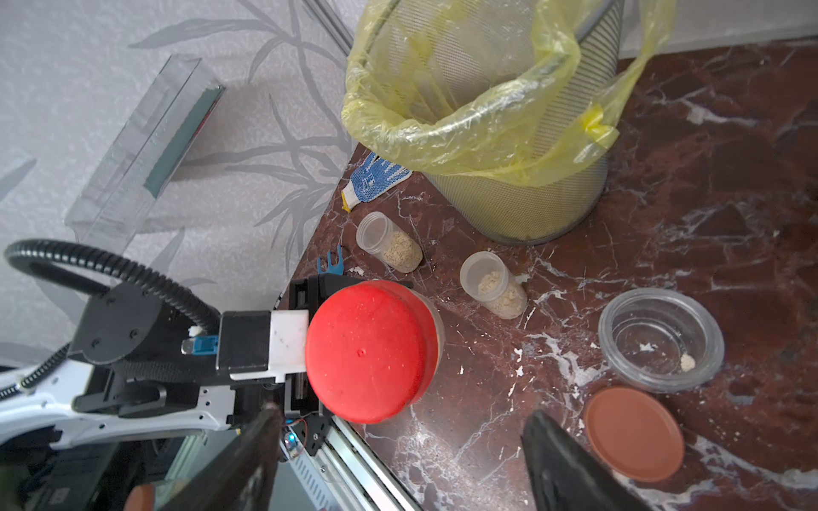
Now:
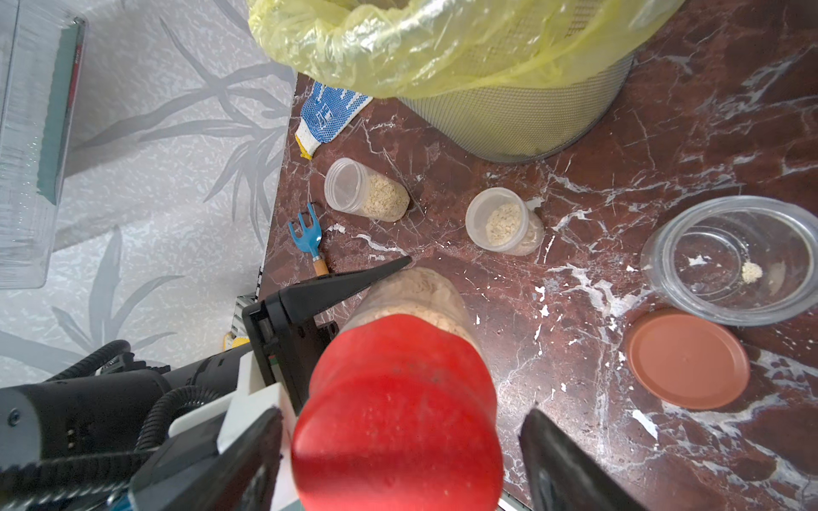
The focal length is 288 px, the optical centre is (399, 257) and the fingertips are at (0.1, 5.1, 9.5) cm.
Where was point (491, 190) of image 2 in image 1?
[483, 253]
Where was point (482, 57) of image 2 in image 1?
[478, 159]
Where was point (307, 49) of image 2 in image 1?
[374, 134]
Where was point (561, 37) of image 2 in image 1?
[528, 157]
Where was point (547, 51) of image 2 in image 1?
[519, 163]
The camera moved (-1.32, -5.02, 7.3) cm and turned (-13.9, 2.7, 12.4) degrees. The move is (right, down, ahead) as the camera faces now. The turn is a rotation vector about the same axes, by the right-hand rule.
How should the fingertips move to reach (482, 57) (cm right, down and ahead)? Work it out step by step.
Same point in image 1: (478, 159)
Lens distortion: small
With the camera's turn undone = (478, 159) rotated by (13.9, -2.7, -12.4) degrees = (439, 58)
Disparity in x = 439 − 482 = -43 px
Pixels from centre = 439 − 399 = 40 px
Depth = (focal length × move right − pixels from centre × move ahead) ÷ disparity = (288 × (-1.32) − 40 × 7.3) ÷ (-43) = (-380.16 − 292) ÷ (-43) = -672.16 ÷ (-43) = 15.6 cm
Right of the camera ≈ 4.5 cm
Down from the camera ≈ -10.1 cm
Offset = (right, down, depth) − fingertips = (4.5, -10.1, 15.6) − (0.1, 5.1, 9.5) = (4.4, -15.2, 6.1) cm
Between the fingers? no
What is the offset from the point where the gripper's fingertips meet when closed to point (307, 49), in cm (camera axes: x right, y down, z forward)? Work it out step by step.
Same point in image 1: (374, 134)
Lens distortion: small, but non-square pixels can throw off triangulation
Depth ≈ 16.0 cm
Right of the camera ≈ -5.1 cm
Down from the camera ≈ -10.8 cm
Offset = (right, down, depth) − fingertips = (-5.1, -10.8, 16.0) − (0.1, 5.1, 9.5) = (-5.2, -15.9, 6.5) cm
Between the fingers? no
